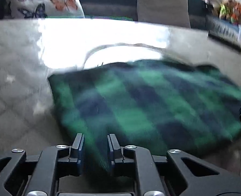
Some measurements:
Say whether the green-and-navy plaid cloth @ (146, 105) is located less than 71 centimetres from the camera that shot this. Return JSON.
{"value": true}
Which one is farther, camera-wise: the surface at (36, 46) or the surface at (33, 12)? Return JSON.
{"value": "surface at (33, 12)"}
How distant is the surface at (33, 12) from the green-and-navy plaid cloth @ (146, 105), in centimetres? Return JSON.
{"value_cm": 145.7}
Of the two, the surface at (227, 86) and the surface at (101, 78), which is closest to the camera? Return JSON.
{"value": "surface at (101, 78)"}
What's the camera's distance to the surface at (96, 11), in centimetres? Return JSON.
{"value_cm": 185.5}
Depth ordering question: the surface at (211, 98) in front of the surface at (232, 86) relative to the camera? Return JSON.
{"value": true}
